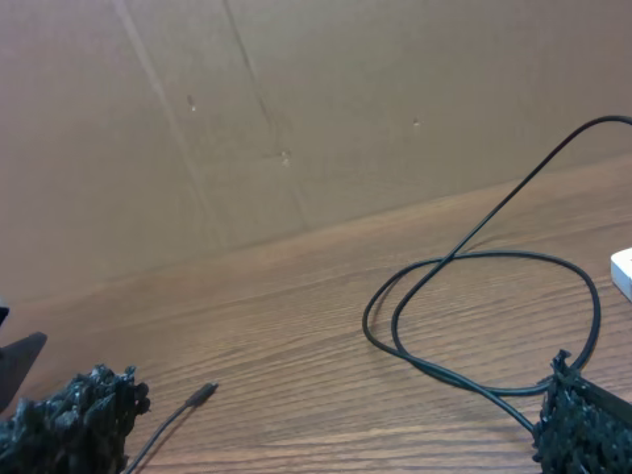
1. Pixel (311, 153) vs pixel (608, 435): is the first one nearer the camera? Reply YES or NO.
NO
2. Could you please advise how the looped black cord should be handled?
Gently, without kinking or yanking it
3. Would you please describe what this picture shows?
A thin black cord lies looped on a wooden surface in front of a plain tan wall, with dark, bumpy gripper fingers at the lower edges, a thin dark lead with a thicker tip at the lower left, and part of a white object at the right edge.
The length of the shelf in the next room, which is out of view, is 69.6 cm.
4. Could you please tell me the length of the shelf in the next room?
69.6 cm
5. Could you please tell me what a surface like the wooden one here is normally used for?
Putting things on or working at
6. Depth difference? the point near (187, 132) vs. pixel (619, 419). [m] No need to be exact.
Looks like 0.56 meters.
